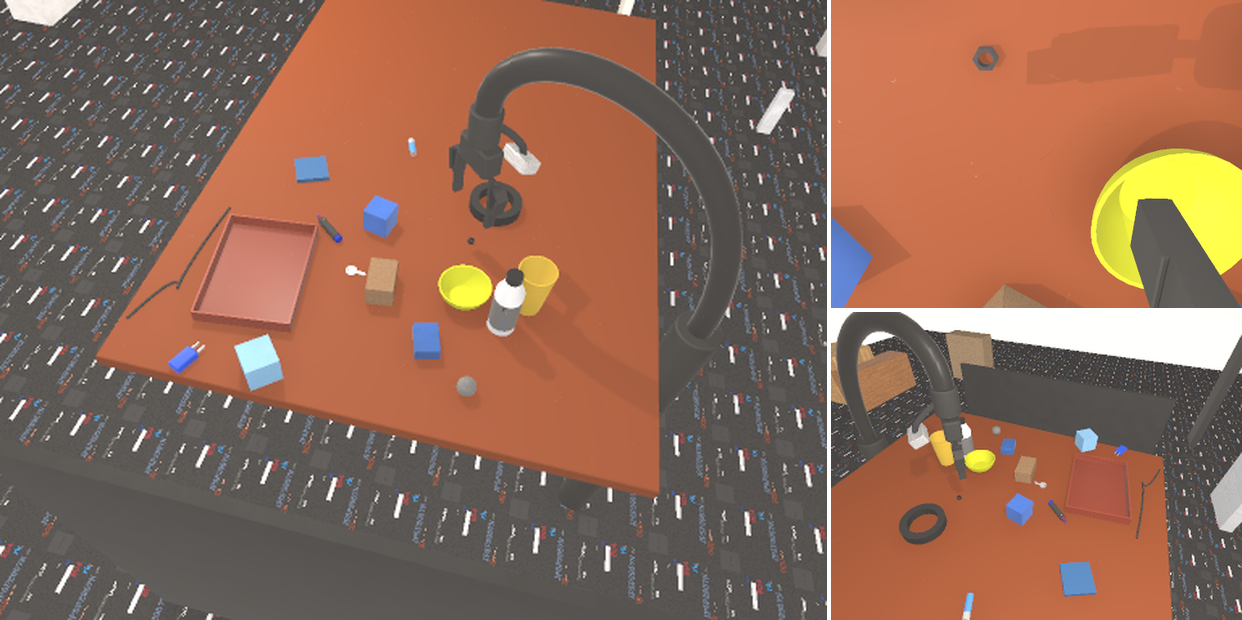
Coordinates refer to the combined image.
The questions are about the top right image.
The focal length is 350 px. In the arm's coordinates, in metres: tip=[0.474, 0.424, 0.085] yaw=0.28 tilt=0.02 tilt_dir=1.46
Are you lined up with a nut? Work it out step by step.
Nut: at (981, 65)
Spot straight below the gripper: (1005, 93)
Gap right in the image ≈ -0.012 m
Gap up in the image ≈ 0.018 m
Image right, in the arm's axes = (cos(yaw), sin(yaw)) = (cos(0.28), sin(0.28)) = (0.961, 0.276)
Image up, in the arm's axes = (-sin(yaw), cos(yaw)) = (-0.276, 0.961)
Move = gap right * image right + gap up * image up = -0.012 * (0.961, 0.276) + 0.018 * (-0.276, 0.961) = (-0.017, 0.014) m
Goal = tip + move = (0.474, 0.424) + (-0.017, 0.014) = (0.457, 0.438) m
Length of the move = sqrt((-0.017)^2 + 0.014^2) = 0.022 m
Lined up (within 0.02 m)? 0.022 >= 0.02, so no
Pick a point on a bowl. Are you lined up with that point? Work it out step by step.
Bowl: at (1197, 195)
Spot straight below the gripper: (1005, 93)
Gap right in the image ≈ 0.130 m
Gap up in the image ≈ -0.068 m
Image right, in the arm's axes = (cos(yaw), sin(yaw)) = (cos(0.28), sin(0.28)) = (0.961, 0.276)
Image up, in the arm's axes = (-sin(yaw), cos(yaw)) = (-0.276, 0.961)
Move = gap right * image right + gap up * image up = 0.130 * (0.961, 0.276) + (-0.068) * (-0.276, 0.961) = (0.144, -0.029) m
Goal = tip + move = (0.474, 0.424) + (0.144, -0.029) = (0.618, 0.395) m
Length of the move = sqrt(0.144^2 + (-0.029)^2) = 0.147 m
Lined up (within 0.02 m)? 0.147 >= 0.02, so no
